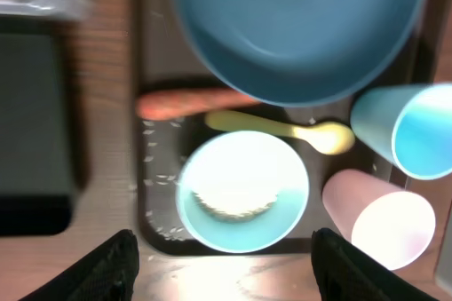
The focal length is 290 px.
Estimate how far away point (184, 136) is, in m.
0.289
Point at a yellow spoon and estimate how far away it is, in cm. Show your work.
Position in the image: (292, 127)
Edge pixels: (207, 125), (354, 140)
Size in the image = sqrt((354 - 207)**2 + (140 - 125)**2) = 148 px
Actual size ~ 15.6 cm
Distance from the camera = focal length * actual size / size in the image = 290 * 15.6 / 148 = 30.6 cm
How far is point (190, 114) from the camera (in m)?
0.284
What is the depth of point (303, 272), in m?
0.350
